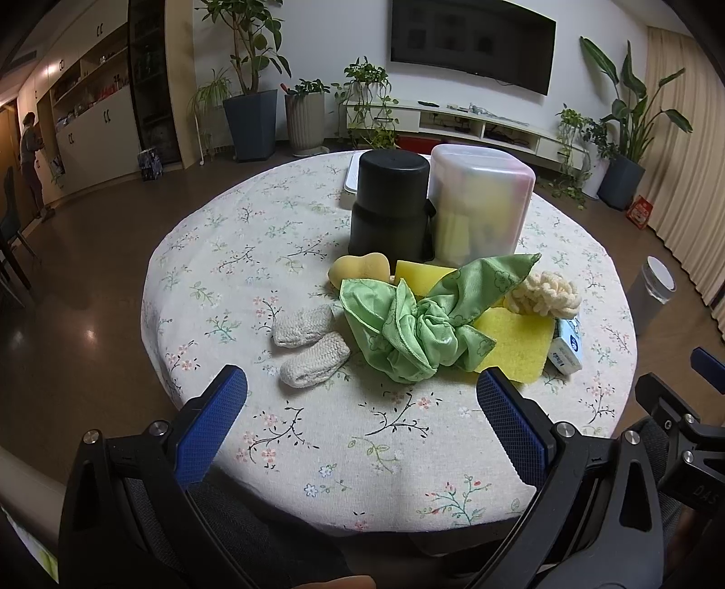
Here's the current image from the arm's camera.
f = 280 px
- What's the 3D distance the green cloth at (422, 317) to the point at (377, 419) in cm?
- 7.9 cm
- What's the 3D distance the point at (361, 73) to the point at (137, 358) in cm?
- 200.6 cm
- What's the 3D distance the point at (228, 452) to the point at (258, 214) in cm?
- 32.3 cm
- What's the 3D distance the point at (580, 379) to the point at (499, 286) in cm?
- 15.1 cm
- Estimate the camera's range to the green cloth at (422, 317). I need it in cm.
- 17.9 cm
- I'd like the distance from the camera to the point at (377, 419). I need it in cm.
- 18.3 cm
